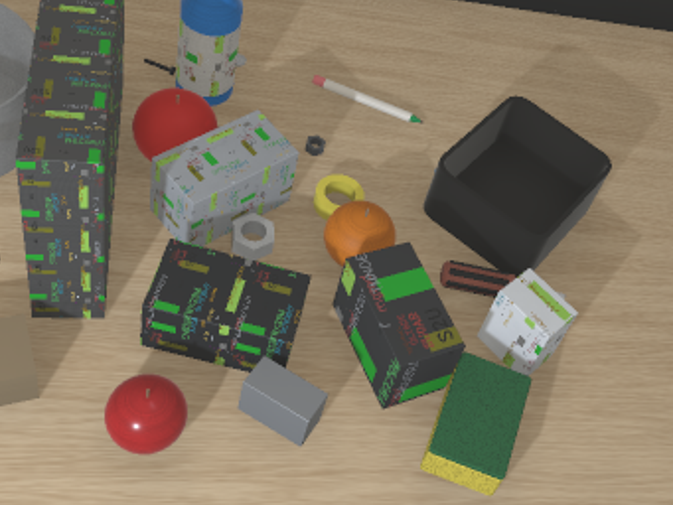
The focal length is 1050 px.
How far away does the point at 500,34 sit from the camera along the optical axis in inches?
51.08

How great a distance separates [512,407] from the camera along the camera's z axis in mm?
941

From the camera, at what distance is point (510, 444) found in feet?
3.015

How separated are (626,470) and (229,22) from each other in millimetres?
579

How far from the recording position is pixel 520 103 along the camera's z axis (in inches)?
44.68

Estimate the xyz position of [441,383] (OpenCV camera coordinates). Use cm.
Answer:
(9.7, 12.1, 97.5)

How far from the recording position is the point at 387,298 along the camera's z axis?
941mm

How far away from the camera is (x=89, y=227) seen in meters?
0.867

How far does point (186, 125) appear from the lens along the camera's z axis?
1.036 m

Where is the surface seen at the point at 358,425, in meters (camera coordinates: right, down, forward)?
(0.021, 0.154, 0.955)

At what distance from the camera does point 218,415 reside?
94.1 cm

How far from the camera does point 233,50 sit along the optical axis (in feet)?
3.605

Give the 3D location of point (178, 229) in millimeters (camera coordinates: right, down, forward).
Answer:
(-146, -22, 1024)
